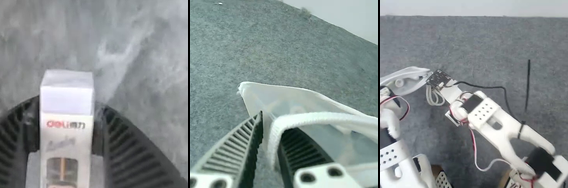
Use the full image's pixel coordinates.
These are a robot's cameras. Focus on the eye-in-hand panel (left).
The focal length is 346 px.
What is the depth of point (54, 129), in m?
0.12
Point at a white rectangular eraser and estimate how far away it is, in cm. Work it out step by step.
Position in the image: (65, 149)
Edge pixels: (40, 153), (91, 154)
Apparent span = sqrt((91 - 40)^2 + (154 - 153)^2) = 51 px
Real span ≈ 1.8 cm
Depth = focal length * real span / apparent span = 346 * 1.8 / 51 = 12.2 cm
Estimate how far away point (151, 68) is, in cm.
17.6
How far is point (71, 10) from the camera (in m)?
0.17
